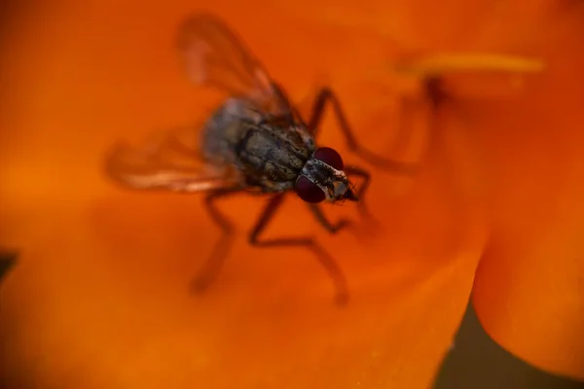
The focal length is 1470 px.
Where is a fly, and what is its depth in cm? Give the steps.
Pixel: (247, 148)
Opposite edges: (177, 40), (346, 282)
Span in pixels = sqrt((346 - 177)^2 + (282 - 40)^2) = 295 px
Real span ≈ 1.2 cm
Distance from the camera = focal length * real span / span in pixels = 1470 * 1.2 / 295 = 6.0 cm
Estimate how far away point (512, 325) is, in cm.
4.9
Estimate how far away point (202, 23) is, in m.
0.060
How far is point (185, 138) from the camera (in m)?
0.059
